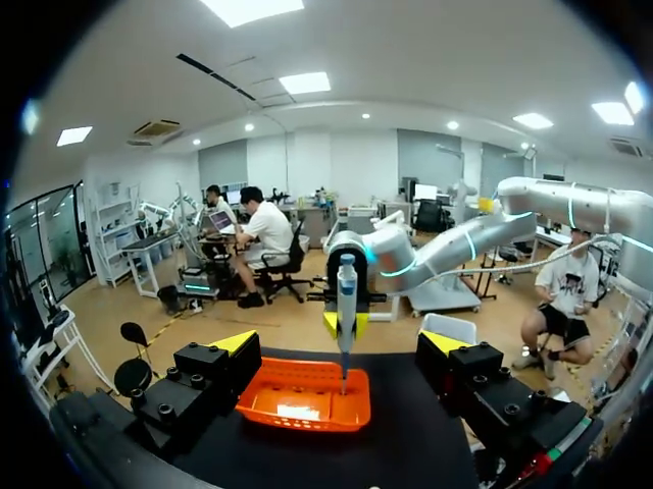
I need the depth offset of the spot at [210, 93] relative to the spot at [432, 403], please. 1.47 m.
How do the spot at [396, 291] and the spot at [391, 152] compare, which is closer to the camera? The spot at [396, 291].
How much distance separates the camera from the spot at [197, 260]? 2.38 m.
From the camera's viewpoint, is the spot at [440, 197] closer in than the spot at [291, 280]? No.
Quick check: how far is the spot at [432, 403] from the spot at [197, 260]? 2.85 m.
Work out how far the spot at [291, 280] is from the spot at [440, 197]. 4.03 m.
